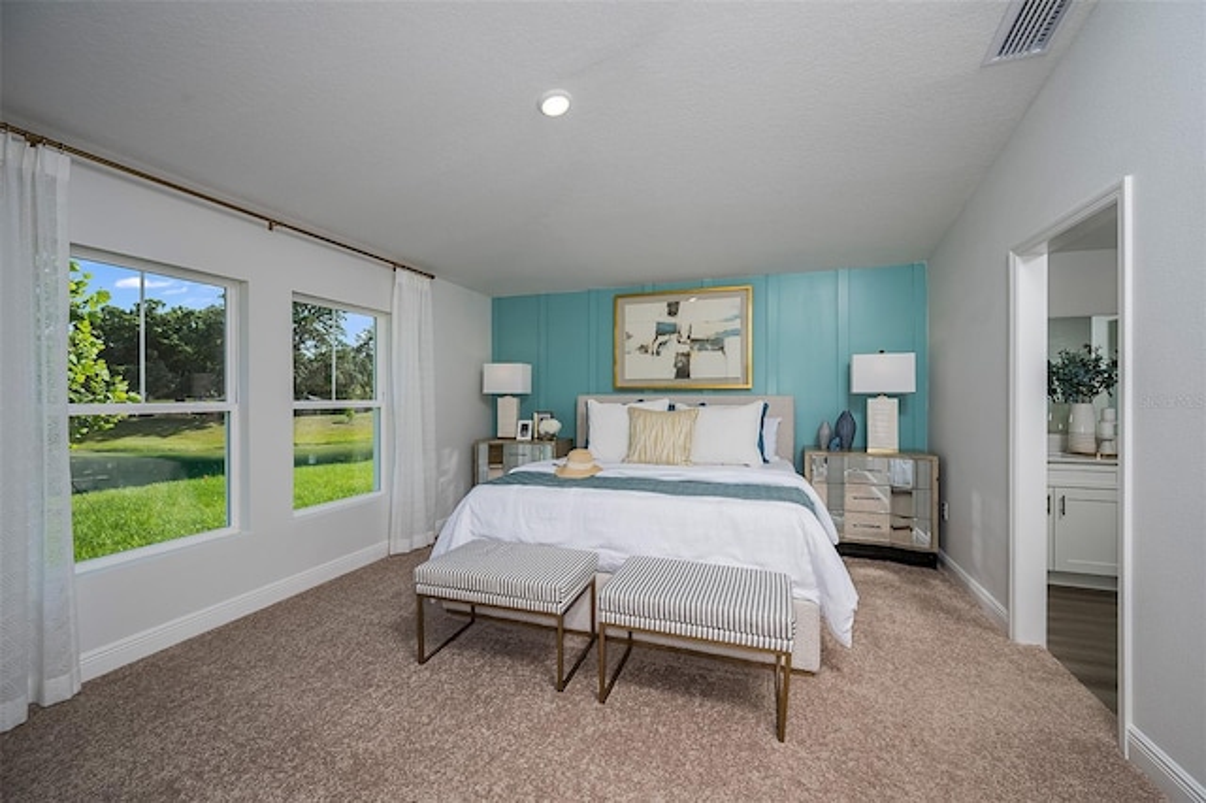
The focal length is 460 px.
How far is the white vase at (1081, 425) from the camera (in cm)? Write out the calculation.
Edges: (1082, 402), (1081, 454)
True span ≈ 34.9 cm
Apparent span = sqrt((1082 - 1081)^2 + (454 - 402)^2) = 52 px
Depth = focal length * true span / apparent span = 460 * 34.9 / 52 = 308.7 cm
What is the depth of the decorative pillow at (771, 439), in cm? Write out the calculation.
Edges: (772, 416), (768, 462)
True span ≈ 39.1 cm
Apparent span = sqrt((772 - 768)^2 + (462 - 416)^2) = 46 px
Depth = focal length * true span / apparent span = 460 * 39.1 / 46 = 391.0 cm
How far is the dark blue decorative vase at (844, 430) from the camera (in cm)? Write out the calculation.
Edges: (850, 410), (839, 451)
True span ≈ 36.3 cm
Apparent span = sqrt((850 - 839)^2 + (451 - 410)^2) = 42 px
Depth = focal length * true span / apparent span = 460 * 36.3 / 42 = 397.6 cm
